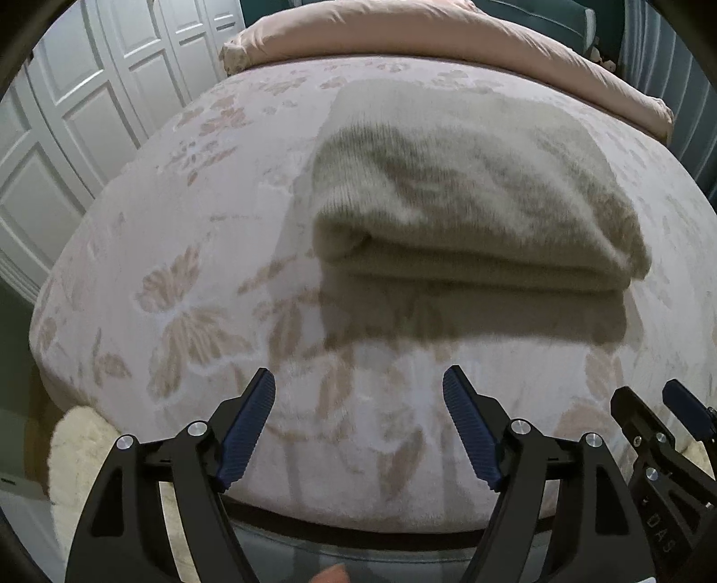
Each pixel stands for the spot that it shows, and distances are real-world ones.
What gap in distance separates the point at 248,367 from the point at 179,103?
1.565 metres

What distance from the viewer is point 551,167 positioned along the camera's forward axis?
0.144m

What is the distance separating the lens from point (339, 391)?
0.144 m

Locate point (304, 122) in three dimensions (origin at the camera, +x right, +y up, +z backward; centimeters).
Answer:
(-7.3, 22.7, -30.0)

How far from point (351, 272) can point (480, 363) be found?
0.322 feet

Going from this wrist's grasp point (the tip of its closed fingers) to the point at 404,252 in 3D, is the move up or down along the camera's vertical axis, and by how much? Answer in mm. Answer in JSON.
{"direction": "up", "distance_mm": 62}

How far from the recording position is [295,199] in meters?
0.220

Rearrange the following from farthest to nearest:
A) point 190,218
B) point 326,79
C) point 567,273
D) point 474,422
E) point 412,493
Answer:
point 326,79, point 190,218, point 567,273, point 412,493, point 474,422

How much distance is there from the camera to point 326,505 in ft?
0.380

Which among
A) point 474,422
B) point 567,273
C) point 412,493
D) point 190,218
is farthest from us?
point 190,218

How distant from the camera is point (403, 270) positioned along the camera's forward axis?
0.164 m

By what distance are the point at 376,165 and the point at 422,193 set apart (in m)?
0.029

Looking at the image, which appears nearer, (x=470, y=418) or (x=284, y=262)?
(x=470, y=418)

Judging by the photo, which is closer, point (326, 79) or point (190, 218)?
point (190, 218)

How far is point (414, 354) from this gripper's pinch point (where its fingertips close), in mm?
38

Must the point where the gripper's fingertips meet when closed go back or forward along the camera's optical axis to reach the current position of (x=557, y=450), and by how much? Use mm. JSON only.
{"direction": "back", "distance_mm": 71}

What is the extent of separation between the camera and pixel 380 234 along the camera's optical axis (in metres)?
0.139

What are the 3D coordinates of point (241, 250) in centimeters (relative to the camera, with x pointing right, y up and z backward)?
(-9.1, 3.7, -19.5)

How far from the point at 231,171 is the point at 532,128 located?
0.300 metres

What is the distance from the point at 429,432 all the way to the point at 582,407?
10.7 cm

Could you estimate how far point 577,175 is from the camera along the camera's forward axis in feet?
0.474

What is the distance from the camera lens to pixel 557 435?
12.0cm

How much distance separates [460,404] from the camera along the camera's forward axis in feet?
0.318

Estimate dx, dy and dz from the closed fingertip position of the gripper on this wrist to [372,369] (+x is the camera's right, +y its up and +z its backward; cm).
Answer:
(0.7, -0.4, -1.9)

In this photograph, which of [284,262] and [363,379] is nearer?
[363,379]

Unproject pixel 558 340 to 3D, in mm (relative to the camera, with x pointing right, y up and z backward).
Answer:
(131, -28, -147)

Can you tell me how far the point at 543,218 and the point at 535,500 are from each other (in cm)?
14.7
